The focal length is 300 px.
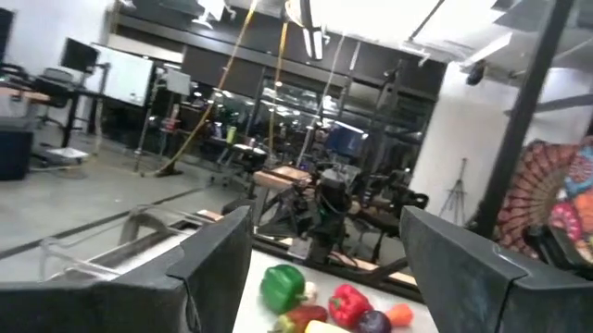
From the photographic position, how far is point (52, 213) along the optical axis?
90.26 inches

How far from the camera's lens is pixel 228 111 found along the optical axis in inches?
180.90

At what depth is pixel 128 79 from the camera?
4.327 metres

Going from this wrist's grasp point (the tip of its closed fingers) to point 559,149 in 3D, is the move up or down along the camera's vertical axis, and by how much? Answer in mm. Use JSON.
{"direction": "up", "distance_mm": 197}

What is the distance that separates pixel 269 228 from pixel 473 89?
15.136 feet

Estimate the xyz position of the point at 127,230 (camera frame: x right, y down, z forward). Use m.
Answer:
(-0.383, 0.137, 0.663)

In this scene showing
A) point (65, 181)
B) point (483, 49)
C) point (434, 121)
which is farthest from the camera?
point (434, 121)

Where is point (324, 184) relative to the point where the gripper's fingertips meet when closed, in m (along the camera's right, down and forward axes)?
(0.046, 0.015, 0.564)

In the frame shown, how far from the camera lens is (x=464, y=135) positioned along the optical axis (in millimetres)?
4284

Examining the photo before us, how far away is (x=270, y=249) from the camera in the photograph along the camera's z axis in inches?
31.05

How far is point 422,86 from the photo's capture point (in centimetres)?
449.4

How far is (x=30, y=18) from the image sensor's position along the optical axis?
11.847 feet

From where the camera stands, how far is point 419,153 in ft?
14.683

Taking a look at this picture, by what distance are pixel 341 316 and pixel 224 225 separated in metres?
0.526

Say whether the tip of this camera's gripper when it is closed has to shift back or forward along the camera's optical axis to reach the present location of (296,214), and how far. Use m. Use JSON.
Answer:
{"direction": "forward", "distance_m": 0.529}

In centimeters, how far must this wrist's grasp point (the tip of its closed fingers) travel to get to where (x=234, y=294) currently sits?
4.1

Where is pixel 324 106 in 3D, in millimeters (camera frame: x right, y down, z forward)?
(372, -925, 4440)

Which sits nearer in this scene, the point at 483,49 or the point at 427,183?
the point at 483,49

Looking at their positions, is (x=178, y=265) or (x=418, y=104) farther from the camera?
(x=418, y=104)

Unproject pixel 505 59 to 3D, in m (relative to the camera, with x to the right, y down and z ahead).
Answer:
(2.717, -1.450, 3.917)

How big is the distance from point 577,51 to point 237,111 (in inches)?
164.43

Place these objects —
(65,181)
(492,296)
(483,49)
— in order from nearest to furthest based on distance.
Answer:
(492,296), (65,181), (483,49)

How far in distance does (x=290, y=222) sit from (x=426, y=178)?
423.3cm

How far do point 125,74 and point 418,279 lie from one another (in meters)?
5.145

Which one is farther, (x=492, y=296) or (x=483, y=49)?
(x=483, y=49)

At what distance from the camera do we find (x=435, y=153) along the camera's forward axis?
14.391ft

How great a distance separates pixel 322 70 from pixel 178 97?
2167mm
